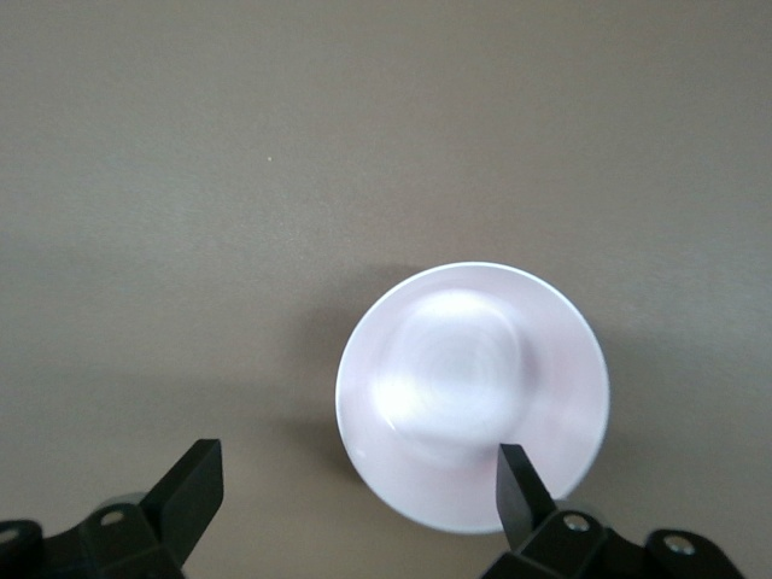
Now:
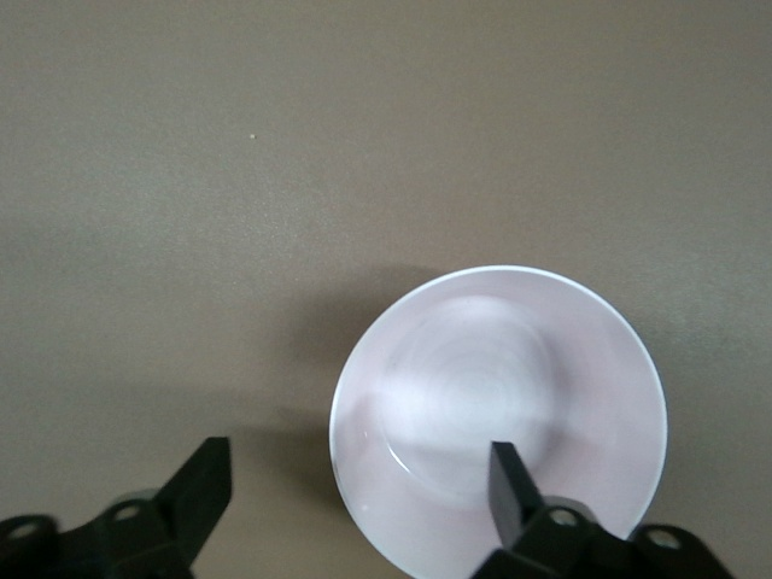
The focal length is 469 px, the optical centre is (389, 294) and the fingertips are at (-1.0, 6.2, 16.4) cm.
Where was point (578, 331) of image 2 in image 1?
[540, 319]
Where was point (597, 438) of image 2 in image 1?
[555, 416]
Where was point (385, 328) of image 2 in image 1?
[378, 317]
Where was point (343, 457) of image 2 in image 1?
[347, 423]
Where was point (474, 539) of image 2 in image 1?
[458, 491]
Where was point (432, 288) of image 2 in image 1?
[418, 281]
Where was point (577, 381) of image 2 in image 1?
[541, 365]
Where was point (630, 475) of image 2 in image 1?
[580, 443]
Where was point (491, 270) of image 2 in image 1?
[469, 266]
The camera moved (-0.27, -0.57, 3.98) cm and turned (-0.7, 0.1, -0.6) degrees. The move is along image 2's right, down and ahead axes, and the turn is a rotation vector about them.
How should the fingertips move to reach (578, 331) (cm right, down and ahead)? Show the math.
Match in image 1: (540, 319)
Lens distortion: small
Without the rotation = (540, 319) rotated by (0.7, -0.1, 0.6) degrees = (539, 315)
Parallax in x = 539 − 578 = -39 px
Pixels from centre = 539 − 389 = 150 px
Depth = (focal length × move right − pixels from centre × move ahead) ÷ parallax = (469 × (-0.27) − 150 × 3.98) ÷ (-39) = (-126.63 − 597) ÷ (-39) = -723.63 ÷ (-39) = 18.6 cm
Right of the camera = (x − centre x) × depth ÷ focal length = (578 − 389) × 18.6 ÷ 469 = 7.5 cm
Down from the camera = (y − centre y) × depth ÷ focal length = (331 − 294) × 18.6 ÷ 469 = 1.5 cm
From the fingertips = (right, down, depth) − fingertips = (7.5, 1.5, 18.6) − (-1.0, 6.2, 16.4) = (8.5, -4.7, 2.2) cm
Is that point where the fingertips would close? no
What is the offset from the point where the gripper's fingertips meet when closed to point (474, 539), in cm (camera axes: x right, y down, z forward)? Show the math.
Match in image 1: (458, 491)
Lens distortion: small
Without the rotation = (458, 491) rotated by (0.7, -0.1, 0.6) degrees = (455, 485)
Parallax in y = 485 − 539 = -54 px
Pixels from centre = 485 − 294 = 191 px
Depth = (focal length × move down − pixels from centre × move ahead) ÷ parallax = (469 × (-0.57) − 191 × 3.98) ÷ (-54) = (-267.33 − 760.18) ÷ (-54) = -1027.51 ÷ (-54) = 19.0 cm
Right of the camera = (x − centre x) × depth ÷ focal length = (474 − 389) × 19.0 ÷ 469 = 3.4 cm
Down from the camera = (y − centre y) × depth ÷ focal length = (539 − 294) × 19.0 ÷ 469 = 9.9 cm
From the fingertips = (right, down, depth) − fingertips = (3.4, 9.9, 19.0) − (-1.0, 6.2, 16.4) = (4.4, 3.7, 2.6) cm
Is that point where the fingertips would close? no
